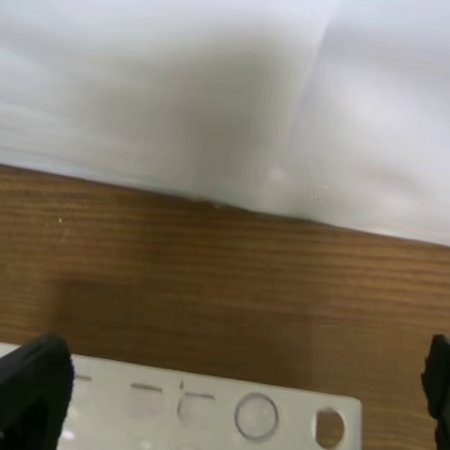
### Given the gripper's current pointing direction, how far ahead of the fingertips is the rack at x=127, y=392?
That'd be 0.055 m.

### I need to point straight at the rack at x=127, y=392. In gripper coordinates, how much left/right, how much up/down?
To center the rack at x=127, y=392 on the tool axis, the gripper moves 0.055 m to the left and 0.077 m down.

